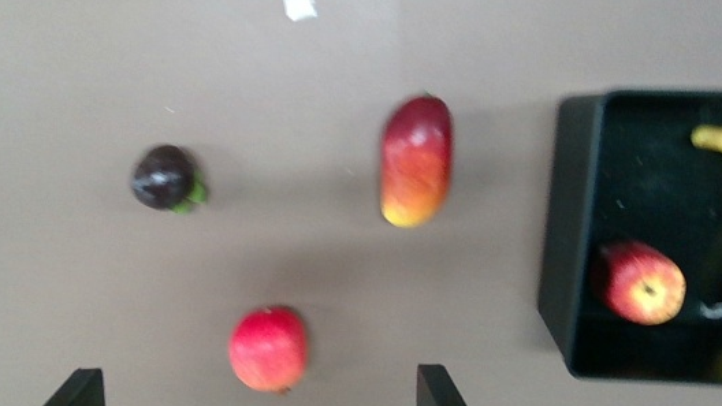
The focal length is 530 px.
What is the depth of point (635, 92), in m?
0.400
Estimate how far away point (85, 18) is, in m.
0.509
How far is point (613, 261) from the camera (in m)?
0.473
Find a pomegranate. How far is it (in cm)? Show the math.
Location: (270, 346)
Opposite edges: (268, 308), (268, 391)
Size in pixels = 391 − 308 = 83 px
True size ≈ 7.7 cm
Distance = focal length × true size ÷ size in pixels = 530 × 7.7 ÷ 83 = 49.2 cm
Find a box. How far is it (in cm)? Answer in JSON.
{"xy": [568, 226], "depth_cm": 46.0}
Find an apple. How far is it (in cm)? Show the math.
Location: (639, 280)
Opposite edges: (620, 317), (656, 250)
Size in pixels = √((656 − 620)² + (317 − 250)²) = 76 px
True size ≈ 6.8 cm
Distance = focal length × true size ÷ size in pixels = 530 × 6.8 ÷ 76 = 47.4 cm
